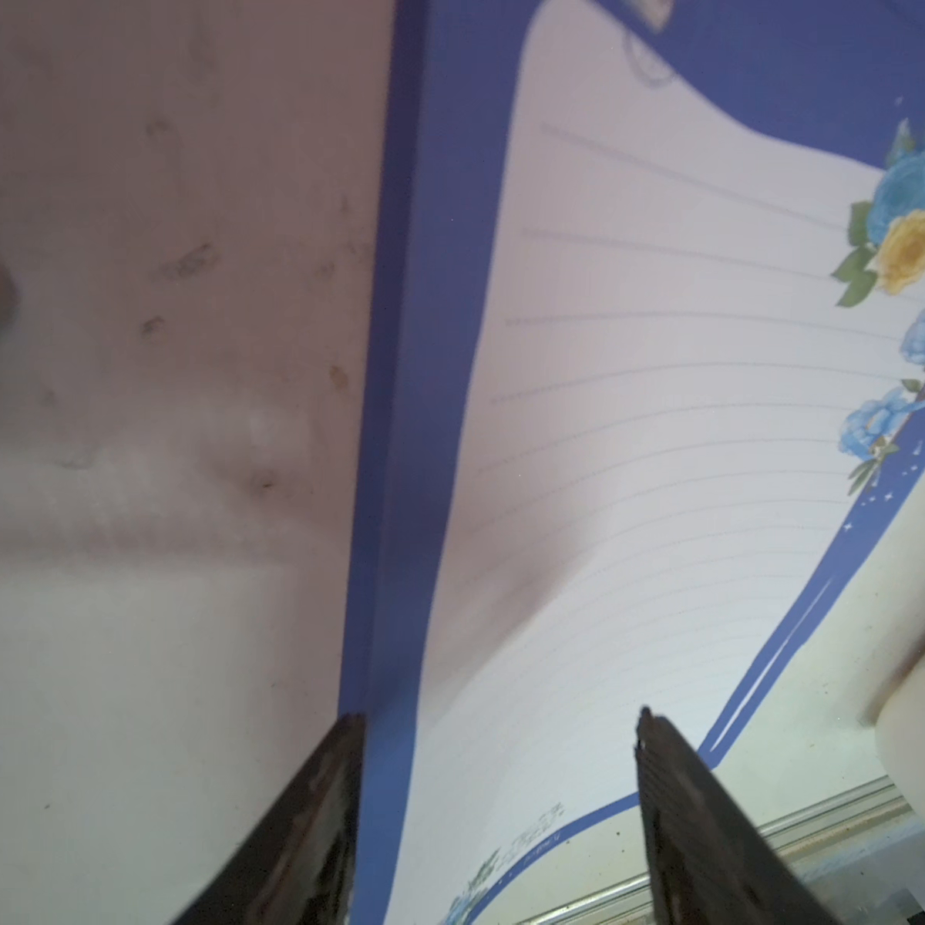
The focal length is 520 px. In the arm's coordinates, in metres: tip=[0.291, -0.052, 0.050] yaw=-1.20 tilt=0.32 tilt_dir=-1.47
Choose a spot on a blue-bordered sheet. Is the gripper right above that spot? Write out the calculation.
Blue-bordered sheet: at (730, 220)
Going straight down, the gripper lands at: (452, 595)
Gap right in the image ~ 0.057 m
Gap up in the image ~ 0.078 m
Image right, in the arm's axes = (cos(yaw), sin(yaw)) = (cos(-1.20), sin(-1.20)) = (0.362, -0.932)
Image up, in the arm's axes = (-sin(yaw), cos(yaw)) = (0.932, 0.362)
Move = gap right * image right + gap up * image up = 0.057 * (0.362, -0.932) + 0.078 * (0.932, 0.362) = (0.093, -0.025) m
Goal = tip + move = (0.291, -0.052) + (0.093, -0.025) = (0.384, -0.077) m
Length of the move = sqrt(0.093**2 + (-0.025)**2) = 0.096 m
Lined up (within 0.02 m)? 0.096 >= 0.02, so no
